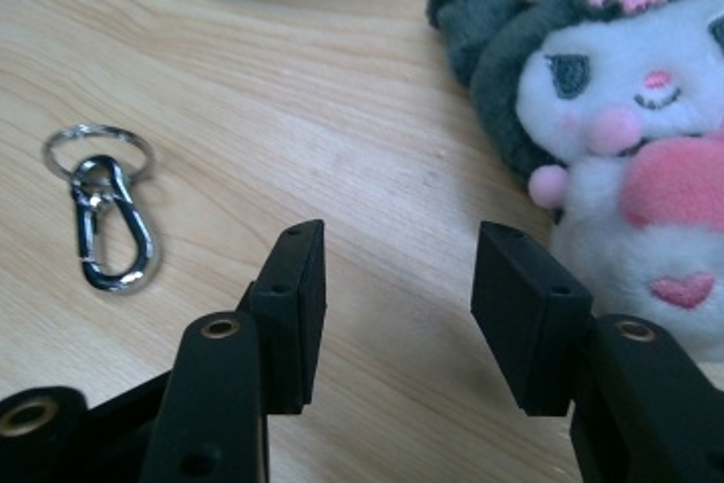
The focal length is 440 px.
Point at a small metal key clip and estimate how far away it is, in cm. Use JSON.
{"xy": [101, 182], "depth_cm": 13.7}
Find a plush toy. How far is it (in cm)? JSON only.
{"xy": [630, 91], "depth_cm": 9.1}
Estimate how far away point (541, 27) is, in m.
0.106
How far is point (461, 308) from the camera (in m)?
0.122
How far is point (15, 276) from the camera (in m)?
0.137
